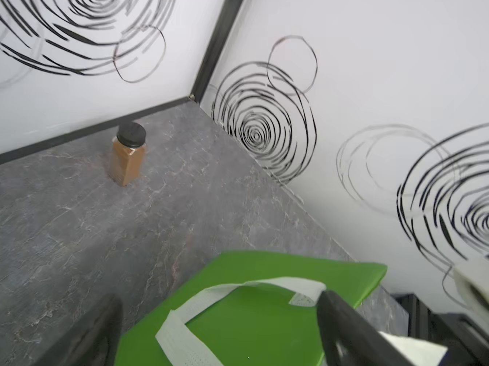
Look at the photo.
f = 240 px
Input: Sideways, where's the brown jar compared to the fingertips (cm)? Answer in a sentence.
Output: The lateral move that lines the hand up with the brown jar is 14.0 cm left.
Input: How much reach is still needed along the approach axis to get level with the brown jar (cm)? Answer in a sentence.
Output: In the gripper's forward direction, the gap from the tips to the brown jar measures 28.6 cm.
